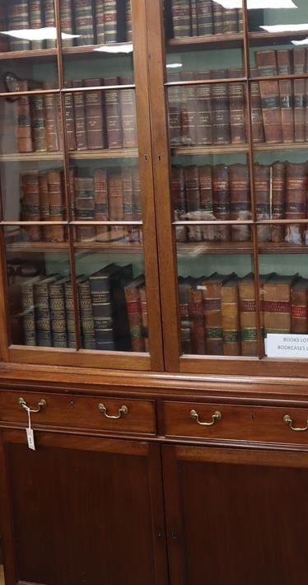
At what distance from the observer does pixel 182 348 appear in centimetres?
270

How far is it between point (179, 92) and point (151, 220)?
425 millimetres

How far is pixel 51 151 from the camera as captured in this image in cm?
278

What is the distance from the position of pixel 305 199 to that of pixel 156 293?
22.8 inches

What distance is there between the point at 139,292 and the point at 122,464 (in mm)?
600

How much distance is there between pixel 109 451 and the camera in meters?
2.80

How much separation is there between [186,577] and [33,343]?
971mm

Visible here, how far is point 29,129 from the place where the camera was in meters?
2.80

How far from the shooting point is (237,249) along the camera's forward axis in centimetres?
261

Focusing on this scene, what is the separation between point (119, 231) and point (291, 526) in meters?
1.13

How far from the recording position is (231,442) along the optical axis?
2.63 m

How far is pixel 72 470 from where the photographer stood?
2869 mm

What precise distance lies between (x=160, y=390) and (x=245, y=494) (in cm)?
44

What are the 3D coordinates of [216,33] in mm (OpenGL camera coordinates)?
(197, 823, -2506)

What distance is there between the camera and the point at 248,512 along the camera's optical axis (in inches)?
105

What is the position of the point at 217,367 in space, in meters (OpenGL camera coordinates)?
(0.21, -0.25, -2.64)

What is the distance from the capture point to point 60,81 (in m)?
2.69

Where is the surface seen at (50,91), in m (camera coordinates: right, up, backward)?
(-0.35, 0.69, -2.72)
